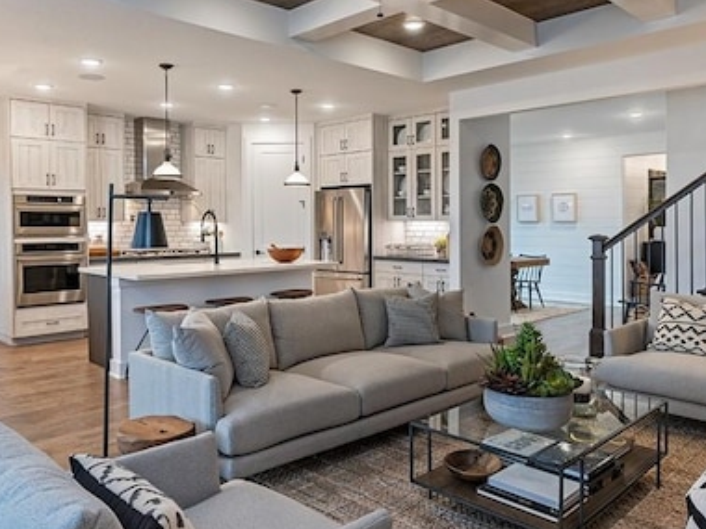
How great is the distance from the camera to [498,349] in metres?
3.04

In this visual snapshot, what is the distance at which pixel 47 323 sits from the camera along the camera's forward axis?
6.80 m

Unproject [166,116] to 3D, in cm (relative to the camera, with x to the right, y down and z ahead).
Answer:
(-238, -189, 780)

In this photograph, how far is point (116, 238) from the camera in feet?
25.5

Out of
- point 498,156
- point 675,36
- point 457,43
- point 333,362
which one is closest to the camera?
point 333,362

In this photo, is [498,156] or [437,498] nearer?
[437,498]

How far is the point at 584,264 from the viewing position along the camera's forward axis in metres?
10.5

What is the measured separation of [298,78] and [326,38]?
92 centimetres

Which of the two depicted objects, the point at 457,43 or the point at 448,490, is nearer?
the point at 448,490

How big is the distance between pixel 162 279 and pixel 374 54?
2798 mm

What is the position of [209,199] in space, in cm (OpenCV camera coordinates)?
(-201, -91, 857)

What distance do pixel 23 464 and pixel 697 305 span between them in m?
4.35

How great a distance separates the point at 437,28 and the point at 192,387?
12.8ft

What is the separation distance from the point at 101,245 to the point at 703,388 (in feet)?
21.7

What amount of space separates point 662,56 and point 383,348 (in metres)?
3.45

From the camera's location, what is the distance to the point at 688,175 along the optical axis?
21.7 feet

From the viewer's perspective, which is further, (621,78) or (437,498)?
(621,78)

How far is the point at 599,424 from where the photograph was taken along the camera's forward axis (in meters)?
2.96

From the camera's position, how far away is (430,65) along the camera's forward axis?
20.4ft

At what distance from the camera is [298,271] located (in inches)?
259

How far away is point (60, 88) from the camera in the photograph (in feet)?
19.8

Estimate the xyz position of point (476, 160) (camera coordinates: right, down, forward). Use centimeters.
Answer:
(135, -116, 701)

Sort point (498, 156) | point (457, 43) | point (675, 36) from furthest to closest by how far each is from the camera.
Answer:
1. point (498, 156)
2. point (457, 43)
3. point (675, 36)
